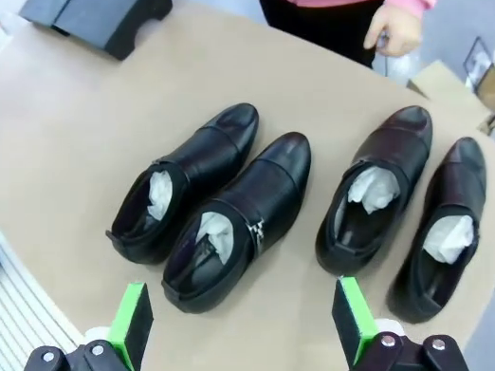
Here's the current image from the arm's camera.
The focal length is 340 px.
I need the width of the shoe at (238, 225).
8.8 cm
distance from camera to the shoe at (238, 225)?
36.6 cm
